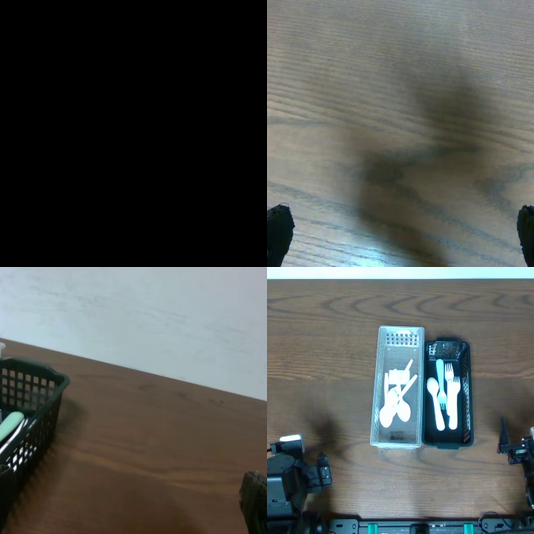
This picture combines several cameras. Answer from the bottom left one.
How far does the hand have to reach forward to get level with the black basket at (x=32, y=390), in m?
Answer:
0.253 meters.
